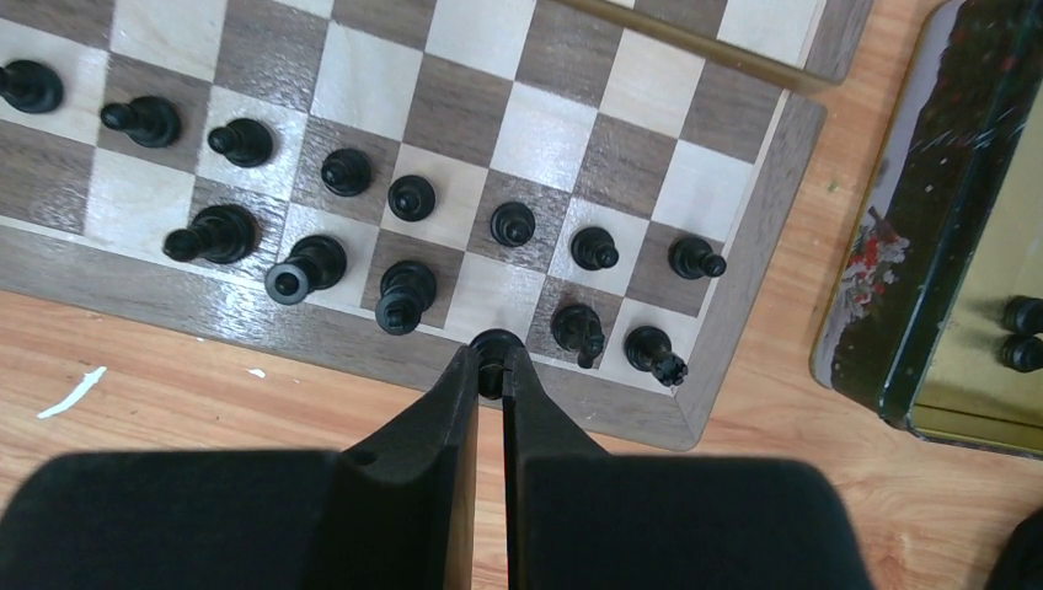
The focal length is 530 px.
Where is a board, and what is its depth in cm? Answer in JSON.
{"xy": [512, 98], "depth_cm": 17.8}
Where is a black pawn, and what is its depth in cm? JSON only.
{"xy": [31, 82], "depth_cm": 15.5}
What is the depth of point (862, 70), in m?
0.214
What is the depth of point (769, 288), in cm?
23.1
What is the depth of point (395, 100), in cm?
17.4
